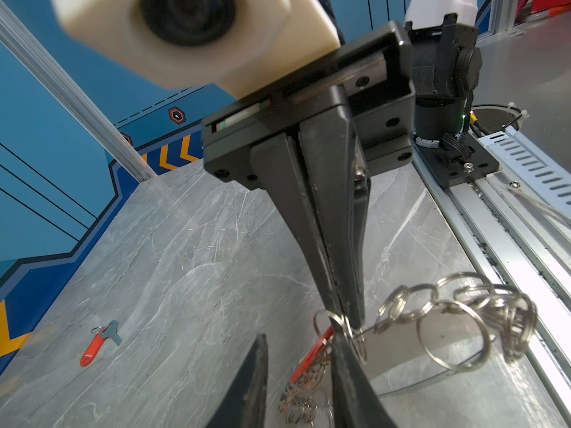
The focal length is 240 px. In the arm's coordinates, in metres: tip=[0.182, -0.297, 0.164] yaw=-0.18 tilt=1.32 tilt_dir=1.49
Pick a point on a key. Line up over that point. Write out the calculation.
Key: at (110, 333)
Where the gripper would land: (368, 420)
Error right in the picture ~ -0.356 m
Error up in the picture ~ 0.115 m
Picture right, in the arm's axes = (cos(yaw), sin(yaw)) = (cos(-0.18), sin(-0.18)) = (0.984, -0.179)
Picture up, in the arm's axes = (-sin(yaw), cos(yaw)) = (0.179, 0.984)
Move = error right * picture right + error up * picture up = -0.356 * (0.984, -0.179) + 0.115 * (0.179, 0.984) = (-0.330, 0.177) m
New position = tip + move = (0.182, -0.297) + (-0.330, 0.177) = (-0.148, -0.120) m
Length of the move = sqrt((-0.330)**2 + 0.177**2) = 0.374 m
Already lined up (within 0.02 m)? 0.374 >= 0.02, so no
